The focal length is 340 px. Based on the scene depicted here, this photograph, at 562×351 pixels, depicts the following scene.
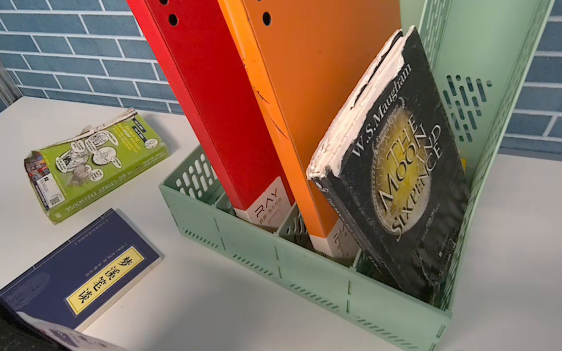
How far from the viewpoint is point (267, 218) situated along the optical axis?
1.257 ft

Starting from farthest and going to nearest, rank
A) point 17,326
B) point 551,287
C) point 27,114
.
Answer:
point 27,114
point 551,287
point 17,326

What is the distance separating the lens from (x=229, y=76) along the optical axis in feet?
1.037

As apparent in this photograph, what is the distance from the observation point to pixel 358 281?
12.25 inches

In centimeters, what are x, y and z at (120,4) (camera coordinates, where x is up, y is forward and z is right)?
(27.4, 57.7, -27.6)

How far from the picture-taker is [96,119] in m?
0.701

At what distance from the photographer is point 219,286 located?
41.3cm

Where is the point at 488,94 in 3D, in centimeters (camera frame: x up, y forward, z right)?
(9.0, 41.5, 24.6)

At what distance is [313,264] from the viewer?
1.107 ft

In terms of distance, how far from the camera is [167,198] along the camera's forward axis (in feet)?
1.382

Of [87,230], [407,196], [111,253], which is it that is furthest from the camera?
[87,230]

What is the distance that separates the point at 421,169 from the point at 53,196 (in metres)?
0.512

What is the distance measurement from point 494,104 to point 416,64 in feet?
0.611

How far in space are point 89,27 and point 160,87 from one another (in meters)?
0.160

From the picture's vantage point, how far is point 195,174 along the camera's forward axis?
46.5cm

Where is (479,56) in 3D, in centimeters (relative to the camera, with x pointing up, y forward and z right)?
(12.5, 39.4, 22.4)

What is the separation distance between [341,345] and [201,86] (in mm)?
276

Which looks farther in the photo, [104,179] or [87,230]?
[104,179]

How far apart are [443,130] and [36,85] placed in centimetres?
86.9

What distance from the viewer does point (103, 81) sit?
713 mm

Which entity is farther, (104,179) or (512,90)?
(104,179)

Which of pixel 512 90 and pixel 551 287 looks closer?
pixel 512 90

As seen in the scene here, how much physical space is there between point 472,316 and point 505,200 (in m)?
0.176
